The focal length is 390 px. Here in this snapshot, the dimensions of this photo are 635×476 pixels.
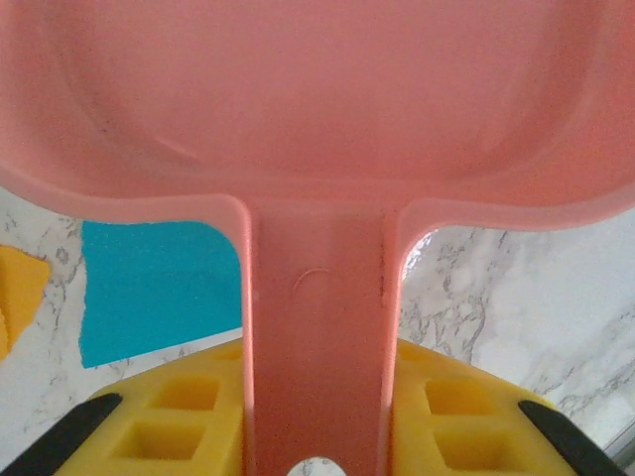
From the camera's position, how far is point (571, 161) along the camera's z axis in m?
0.081

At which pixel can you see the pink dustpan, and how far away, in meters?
[317, 108], 0.101 meters

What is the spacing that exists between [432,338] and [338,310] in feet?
0.323

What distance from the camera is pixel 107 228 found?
4.73 inches

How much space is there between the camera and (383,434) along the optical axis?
61 mm

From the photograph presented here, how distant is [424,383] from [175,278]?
0.296 ft

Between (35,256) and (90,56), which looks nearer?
(90,56)

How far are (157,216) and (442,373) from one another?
54mm

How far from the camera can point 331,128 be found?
0.102 metres

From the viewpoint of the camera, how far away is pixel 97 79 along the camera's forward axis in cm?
9.7

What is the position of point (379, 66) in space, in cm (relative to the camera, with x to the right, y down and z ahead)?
(1.6, -4.4, 10.0)

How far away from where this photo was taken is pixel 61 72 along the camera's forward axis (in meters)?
0.093

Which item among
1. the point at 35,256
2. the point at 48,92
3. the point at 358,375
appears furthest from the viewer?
the point at 35,256

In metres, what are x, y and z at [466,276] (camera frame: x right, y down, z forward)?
(0.052, 0.014, 0.133)

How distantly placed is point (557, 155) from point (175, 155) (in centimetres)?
9.3

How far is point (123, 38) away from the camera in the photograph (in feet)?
0.315

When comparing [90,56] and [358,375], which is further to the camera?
[90,56]

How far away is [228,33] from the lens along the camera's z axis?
3.79 inches
